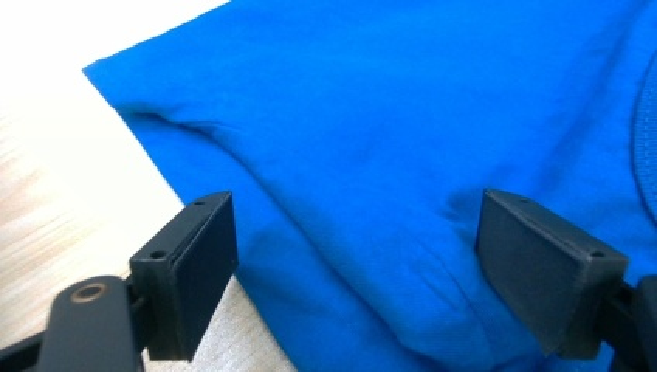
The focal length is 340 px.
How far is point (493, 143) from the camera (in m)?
0.12
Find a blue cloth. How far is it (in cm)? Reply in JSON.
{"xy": [352, 110], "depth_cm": 13.0}
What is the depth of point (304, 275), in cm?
9.1
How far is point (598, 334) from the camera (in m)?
0.06
